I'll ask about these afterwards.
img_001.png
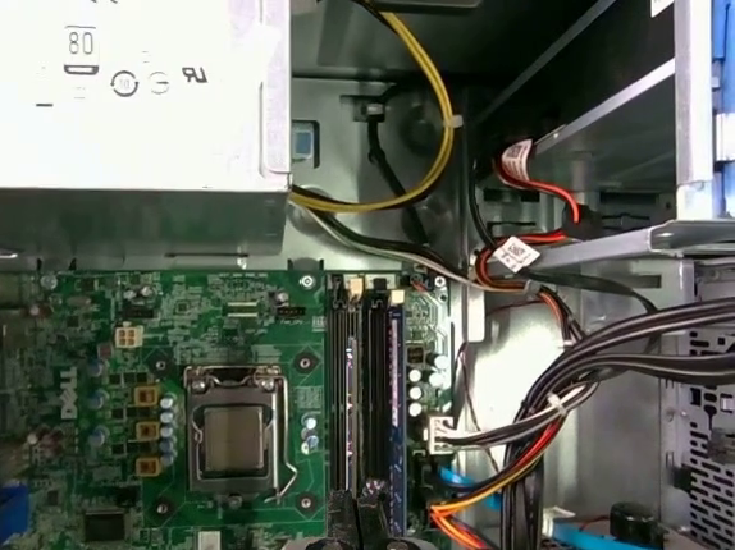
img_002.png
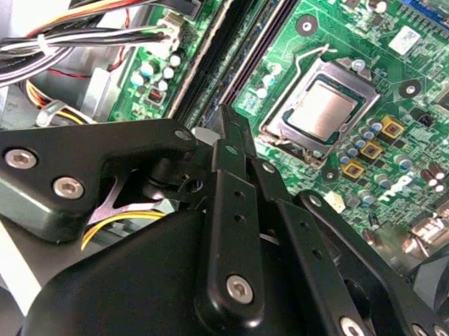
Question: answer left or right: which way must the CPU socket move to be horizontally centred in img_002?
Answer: left

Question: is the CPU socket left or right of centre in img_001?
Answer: left

